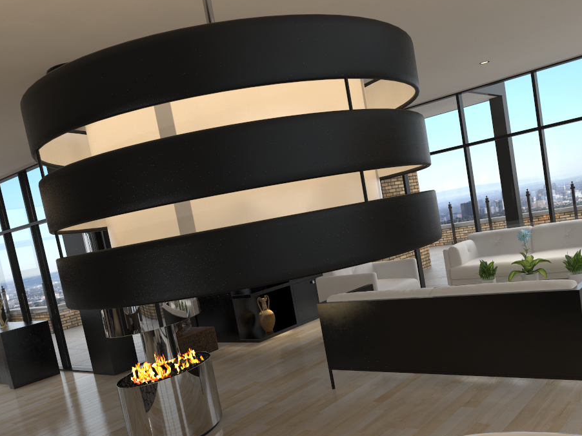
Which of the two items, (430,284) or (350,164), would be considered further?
(430,284)

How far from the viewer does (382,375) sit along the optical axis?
190 inches

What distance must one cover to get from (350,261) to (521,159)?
7.48 m

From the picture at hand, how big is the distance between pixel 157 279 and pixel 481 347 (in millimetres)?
3635

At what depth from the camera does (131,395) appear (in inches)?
152

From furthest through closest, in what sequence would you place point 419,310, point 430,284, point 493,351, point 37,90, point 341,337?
point 430,284 > point 341,337 > point 419,310 > point 493,351 > point 37,90

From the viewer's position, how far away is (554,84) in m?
7.13

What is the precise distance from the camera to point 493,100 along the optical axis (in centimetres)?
761

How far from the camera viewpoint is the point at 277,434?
3898 mm

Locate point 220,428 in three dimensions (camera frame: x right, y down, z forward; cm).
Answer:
(-54, 161, 423)

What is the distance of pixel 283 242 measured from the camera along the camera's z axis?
58 centimetres

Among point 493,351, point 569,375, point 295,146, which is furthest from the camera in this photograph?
point 493,351

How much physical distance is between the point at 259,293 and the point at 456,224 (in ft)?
9.89

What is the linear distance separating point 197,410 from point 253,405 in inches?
27.9

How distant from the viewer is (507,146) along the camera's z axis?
7.55 m

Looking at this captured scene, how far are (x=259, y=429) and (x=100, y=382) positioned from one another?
3.21m

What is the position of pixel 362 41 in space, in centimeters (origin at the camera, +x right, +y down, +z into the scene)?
(8, -19, 63)

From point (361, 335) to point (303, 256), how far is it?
4.00m

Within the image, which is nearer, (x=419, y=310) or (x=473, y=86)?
(x=419, y=310)

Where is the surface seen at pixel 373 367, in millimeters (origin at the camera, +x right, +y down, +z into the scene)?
(652, 1185, 4406)

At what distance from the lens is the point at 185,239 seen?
0.58m

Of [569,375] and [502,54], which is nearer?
[569,375]

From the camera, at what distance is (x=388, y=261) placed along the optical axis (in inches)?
279
